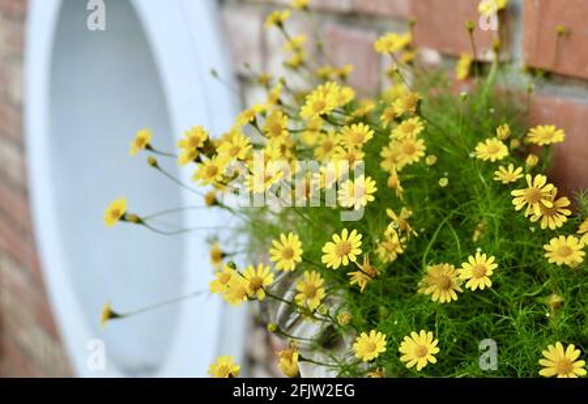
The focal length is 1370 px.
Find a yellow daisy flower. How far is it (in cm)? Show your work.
Pixel: (441, 284)
Opposite edges: (424, 277), (460, 290)
Span in the image = √((460 − 424)² + (290 − 277)²) = 38 px
Real span ≈ 2.0 cm
Distance = focal length × real span ÷ span in the image = 1370 × 2.0 ÷ 38 = 72.1 cm
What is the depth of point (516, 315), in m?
0.72
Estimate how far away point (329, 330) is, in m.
0.77
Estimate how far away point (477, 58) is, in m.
0.88
